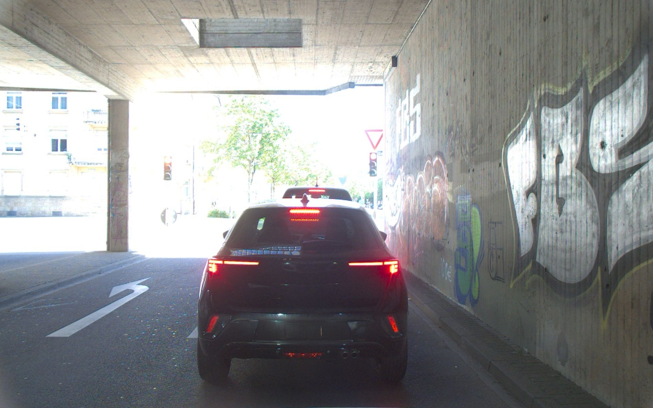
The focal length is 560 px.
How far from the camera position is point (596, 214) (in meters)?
4.30

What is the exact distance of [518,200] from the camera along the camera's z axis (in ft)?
19.3

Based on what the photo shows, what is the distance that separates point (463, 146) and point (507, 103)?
5.83 feet

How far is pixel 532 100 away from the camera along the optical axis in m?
5.53

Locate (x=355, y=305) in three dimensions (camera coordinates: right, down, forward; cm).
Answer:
(22, 74, 426)

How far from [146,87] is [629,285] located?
15301mm

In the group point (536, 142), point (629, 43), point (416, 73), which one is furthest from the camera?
point (416, 73)

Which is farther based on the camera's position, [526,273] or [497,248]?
[497,248]

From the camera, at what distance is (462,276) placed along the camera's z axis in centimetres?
795

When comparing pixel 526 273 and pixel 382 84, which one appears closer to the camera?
pixel 526 273

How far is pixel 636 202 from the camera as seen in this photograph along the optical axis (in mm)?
3768

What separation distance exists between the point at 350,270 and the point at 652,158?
219cm

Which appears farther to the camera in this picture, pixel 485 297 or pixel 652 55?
pixel 485 297

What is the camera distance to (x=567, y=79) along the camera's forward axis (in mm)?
4774

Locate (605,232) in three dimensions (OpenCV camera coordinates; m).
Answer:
(2.09, 0.21, 4.16)

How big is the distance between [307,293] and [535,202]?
257cm

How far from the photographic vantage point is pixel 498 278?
6347mm

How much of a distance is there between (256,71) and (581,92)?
1133 centimetres

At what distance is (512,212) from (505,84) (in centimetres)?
140

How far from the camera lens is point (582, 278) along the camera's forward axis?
4481mm

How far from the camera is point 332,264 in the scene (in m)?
4.28

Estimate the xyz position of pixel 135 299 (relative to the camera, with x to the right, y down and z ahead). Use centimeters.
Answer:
(-296, 141, 865)

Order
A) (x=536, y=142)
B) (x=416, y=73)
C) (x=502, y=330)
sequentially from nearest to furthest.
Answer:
1. (x=536, y=142)
2. (x=502, y=330)
3. (x=416, y=73)
